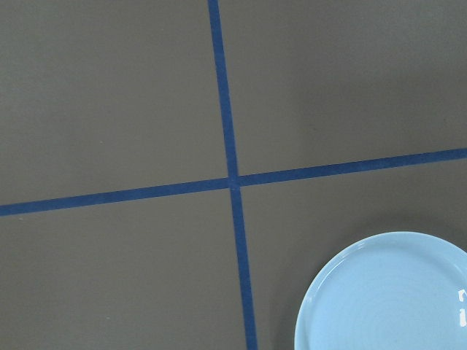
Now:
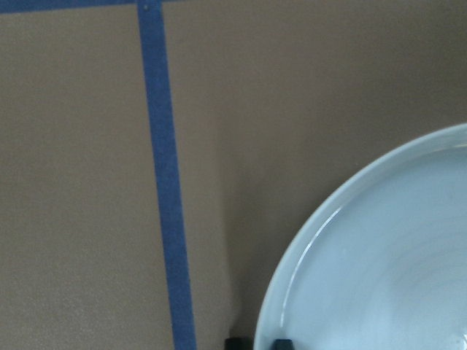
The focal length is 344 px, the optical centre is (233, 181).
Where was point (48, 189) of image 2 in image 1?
[200, 269]
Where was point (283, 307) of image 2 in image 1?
[314, 321]
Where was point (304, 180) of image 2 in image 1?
[318, 257]
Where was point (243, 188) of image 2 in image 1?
[289, 263]
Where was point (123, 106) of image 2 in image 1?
[233, 228]
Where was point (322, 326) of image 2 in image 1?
[335, 329]
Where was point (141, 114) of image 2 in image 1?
[241, 231]
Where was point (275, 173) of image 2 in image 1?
[304, 255]
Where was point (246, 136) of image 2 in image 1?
[289, 238]
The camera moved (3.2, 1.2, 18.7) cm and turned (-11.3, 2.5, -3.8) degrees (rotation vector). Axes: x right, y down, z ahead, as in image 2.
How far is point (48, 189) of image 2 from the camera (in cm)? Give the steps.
In image 1: (200, 269)
Lens distortion: small
Without the rotation = (200, 269) rotated by (11.3, -2.5, 3.8) degrees = (183, 197)
Shift in x = 183 - 48 = 135 px
Pixels from centre = 183 - 233 = -50 px
Depth = (focal length × move right - pixels from centre × move ahead) / shift = (344 × 3.2 - (-50) × 18.7) / 135 = (1100.8 - (-935)) / 135 = 2035.8 / 135 = 15.1 cm
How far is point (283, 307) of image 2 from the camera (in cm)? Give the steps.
In image 1: (314, 321)
Lens distortion: small
Without the rotation = (314, 321) rotated by (11.3, -2.5, 3.8) degrees = (287, 250)
Shift in y = 250 - 307 = -57 px
Pixels from centre = 250 - 181 = 69 px
Depth = (focal length × move down - pixels from centre × move ahead) / shift = (344 × 1.2 - 69 × 18.7) / (-57) = (412.8 - 1290.3) / (-57) = -877.5 / (-57) = 15.4 cm
